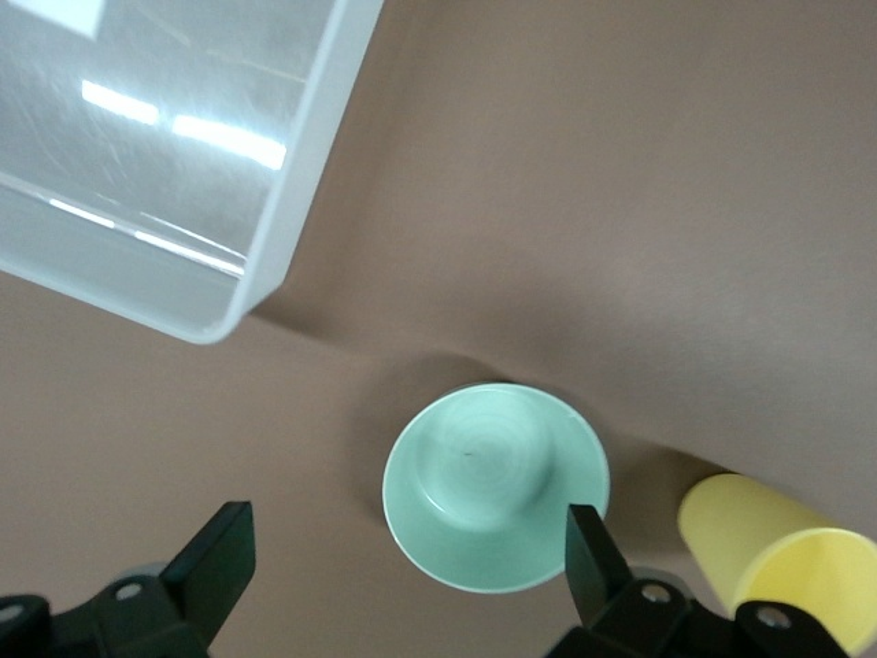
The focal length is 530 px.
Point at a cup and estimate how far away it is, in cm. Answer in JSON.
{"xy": [485, 472], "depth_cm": 32.4}
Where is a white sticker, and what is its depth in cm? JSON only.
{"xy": [84, 23], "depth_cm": 26.9}
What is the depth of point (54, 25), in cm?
26.8
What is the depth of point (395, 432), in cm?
31.8
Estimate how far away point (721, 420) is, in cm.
32.4
